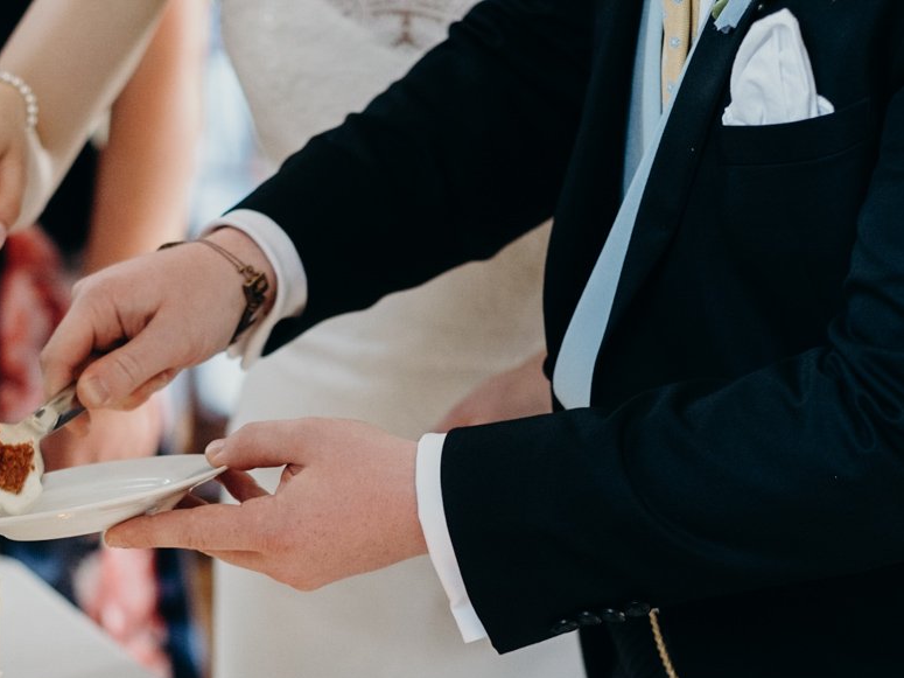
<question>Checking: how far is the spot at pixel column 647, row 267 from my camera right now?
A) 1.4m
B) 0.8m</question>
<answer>A) 1.4m</answer>
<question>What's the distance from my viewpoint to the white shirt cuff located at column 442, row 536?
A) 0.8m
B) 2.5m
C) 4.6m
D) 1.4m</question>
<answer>D) 1.4m</answer>
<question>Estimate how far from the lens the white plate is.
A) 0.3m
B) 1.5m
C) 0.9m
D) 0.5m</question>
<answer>B) 1.5m</answer>
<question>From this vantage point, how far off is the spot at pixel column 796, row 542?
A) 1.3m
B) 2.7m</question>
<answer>A) 1.3m</answer>
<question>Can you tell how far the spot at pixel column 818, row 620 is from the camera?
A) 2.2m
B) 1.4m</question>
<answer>B) 1.4m</answer>
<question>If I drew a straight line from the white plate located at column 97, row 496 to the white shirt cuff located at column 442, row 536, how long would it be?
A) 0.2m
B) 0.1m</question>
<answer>A) 0.2m</answer>
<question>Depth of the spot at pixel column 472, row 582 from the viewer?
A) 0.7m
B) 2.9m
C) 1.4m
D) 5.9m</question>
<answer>C) 1.4m</answer>
